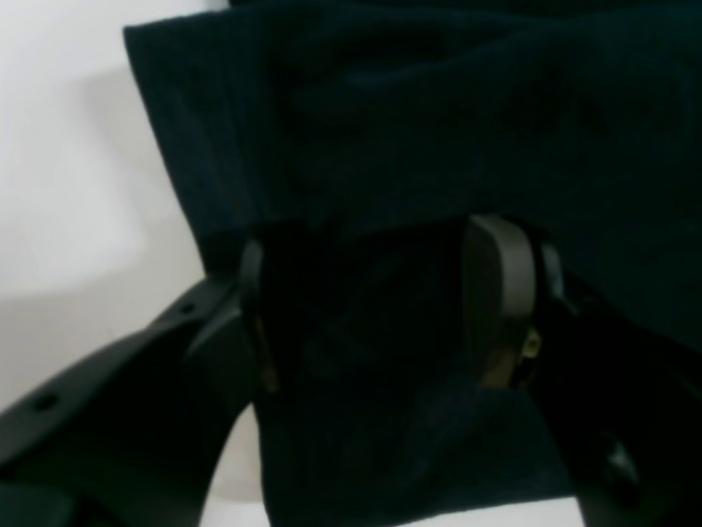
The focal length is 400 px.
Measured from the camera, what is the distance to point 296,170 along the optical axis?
107 mm

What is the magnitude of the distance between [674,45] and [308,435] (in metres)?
0.152

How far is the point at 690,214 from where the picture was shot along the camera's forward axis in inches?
4.29

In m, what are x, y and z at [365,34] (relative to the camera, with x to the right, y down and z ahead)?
(0.004, -0.058, 0.102)

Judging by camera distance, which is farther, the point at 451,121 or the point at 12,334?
the point at 12,334

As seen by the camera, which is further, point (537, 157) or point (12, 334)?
point (12, 334)

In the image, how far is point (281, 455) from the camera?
4.70 inches

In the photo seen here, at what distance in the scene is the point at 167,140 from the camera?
10.8 cm

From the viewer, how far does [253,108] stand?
105mm

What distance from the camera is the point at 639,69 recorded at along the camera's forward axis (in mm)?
102

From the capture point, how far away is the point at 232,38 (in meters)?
0.102

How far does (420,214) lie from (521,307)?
0.040m

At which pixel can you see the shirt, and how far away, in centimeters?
(507, 116), 10.4 centimeters

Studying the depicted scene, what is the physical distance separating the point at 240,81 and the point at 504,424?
0.394 feet

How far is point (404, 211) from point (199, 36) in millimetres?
67

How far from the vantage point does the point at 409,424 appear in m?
0.117

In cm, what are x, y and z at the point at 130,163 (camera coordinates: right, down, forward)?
(-6.8, -3.1, 13.3)
